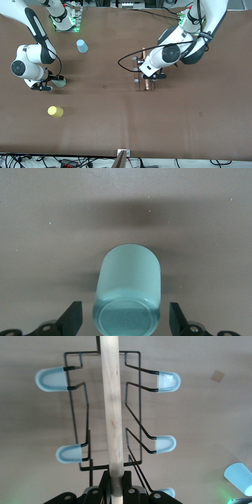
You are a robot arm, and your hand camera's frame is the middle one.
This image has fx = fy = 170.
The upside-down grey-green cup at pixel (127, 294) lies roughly 0.05 meters from the fingertips.
